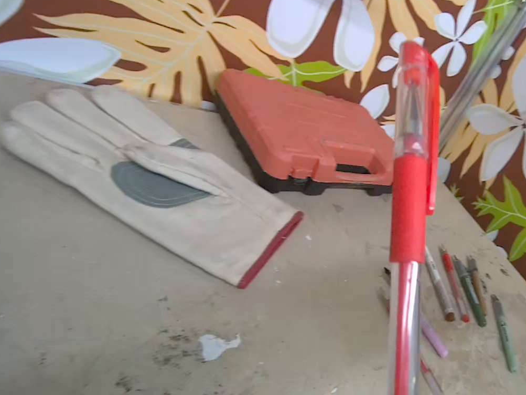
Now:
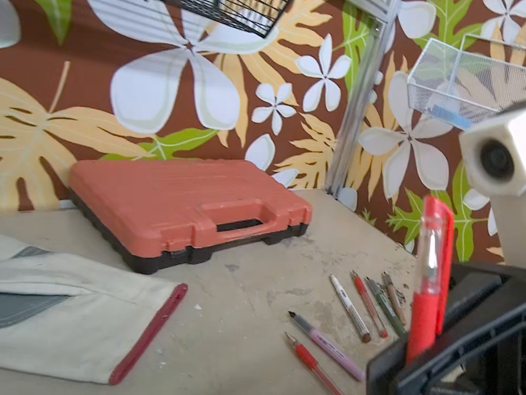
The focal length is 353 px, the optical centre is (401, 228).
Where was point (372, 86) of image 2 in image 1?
[498, 60]
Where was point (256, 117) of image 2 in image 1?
[382, 65]
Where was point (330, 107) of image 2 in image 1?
[450, 72]
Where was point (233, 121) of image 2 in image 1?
[361, 64]
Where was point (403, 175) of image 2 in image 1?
[505, 162]
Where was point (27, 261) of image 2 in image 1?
[183, 152]
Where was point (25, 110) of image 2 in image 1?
[198, 9]
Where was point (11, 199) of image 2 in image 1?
[167, 89]
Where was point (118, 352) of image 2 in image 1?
[246, 260]
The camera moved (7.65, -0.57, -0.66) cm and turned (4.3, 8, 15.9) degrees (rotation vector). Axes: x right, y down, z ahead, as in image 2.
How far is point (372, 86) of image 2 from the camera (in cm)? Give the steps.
In image 1: (498, 60)
Lens distortion: small, but non-square pixels can throw off triangulation
Estimated depth ≈ 81.6 cm
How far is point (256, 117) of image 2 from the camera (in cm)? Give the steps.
In image 1: (382, 65)
Lens distortion: small, but non-square pixels can throw off triangulation
Estimated depth ≈ 65.1 cm
